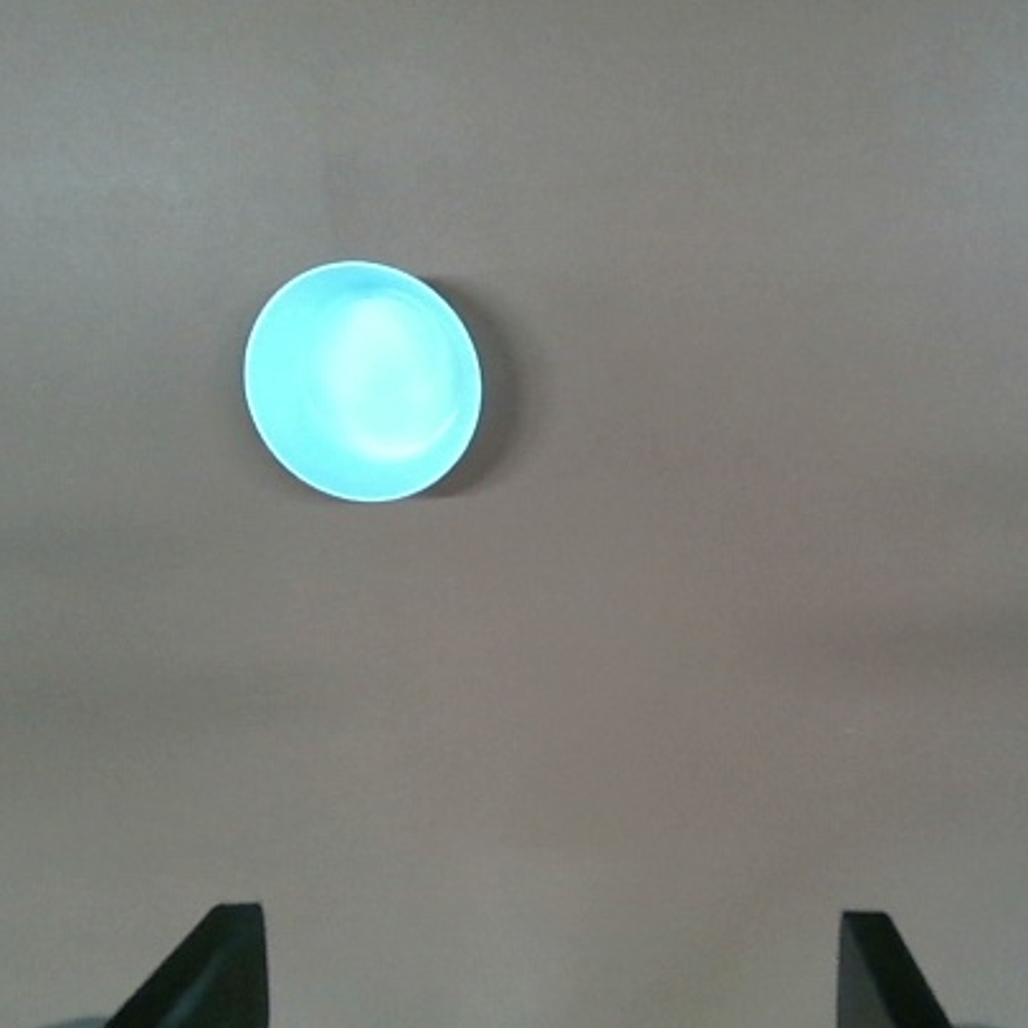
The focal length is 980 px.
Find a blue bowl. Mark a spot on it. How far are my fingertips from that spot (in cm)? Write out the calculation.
Where the fingertips would meet: pixel (562, 933), depth ≈ 16.4 cm
Blue bowl: pixel (358, 363), depth ≈ 52.9 cm
Ahead = object depth - fingertip depth = 52.9 - 16.4 = 36.5 cm
Right of the fingertips ≈ -13.4 cm
Down from the fingertips ≈ -17.5 cm
Distance = sqrt(ahead^2 + right^2 + down^2) = sqrt(36.5^2 + (-13.4)^2 + (-17.5)^2) = 42.6 cm
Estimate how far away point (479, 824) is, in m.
0.62
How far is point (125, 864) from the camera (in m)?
0.63
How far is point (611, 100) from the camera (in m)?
0.49
